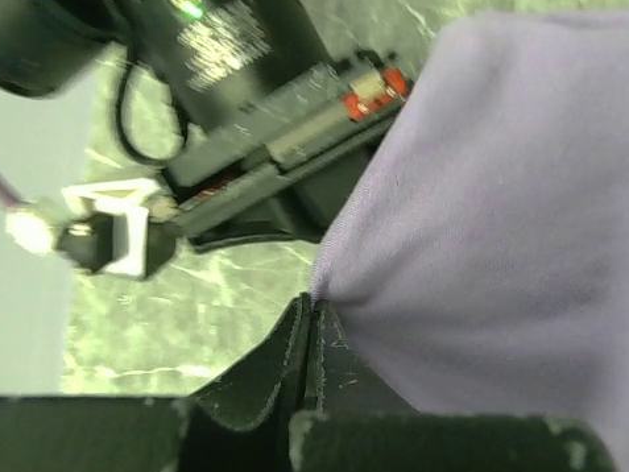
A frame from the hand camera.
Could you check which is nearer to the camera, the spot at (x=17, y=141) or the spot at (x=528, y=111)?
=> The spot at (x=528, y=111)
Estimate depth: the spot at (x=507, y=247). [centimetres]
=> 18.5 cm
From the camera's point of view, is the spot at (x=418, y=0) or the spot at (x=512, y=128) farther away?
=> The spot at (x=418, y=0)
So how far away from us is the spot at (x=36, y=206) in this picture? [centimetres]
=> 21.2 cm
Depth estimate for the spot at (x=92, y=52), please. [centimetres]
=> 20.8 cm
